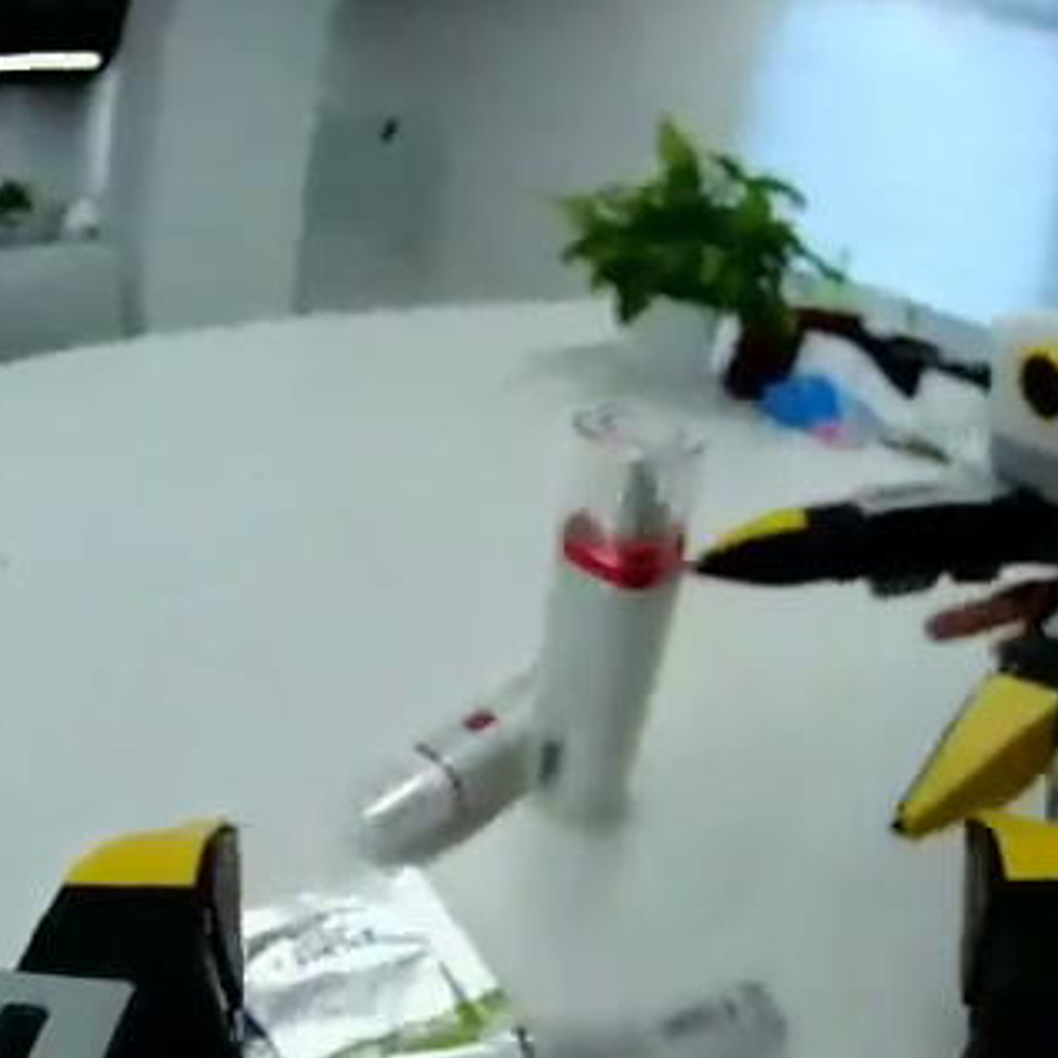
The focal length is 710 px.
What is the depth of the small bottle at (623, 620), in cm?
24.6
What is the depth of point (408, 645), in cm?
37.6
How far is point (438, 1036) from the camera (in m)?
0.17
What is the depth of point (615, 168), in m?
2.33
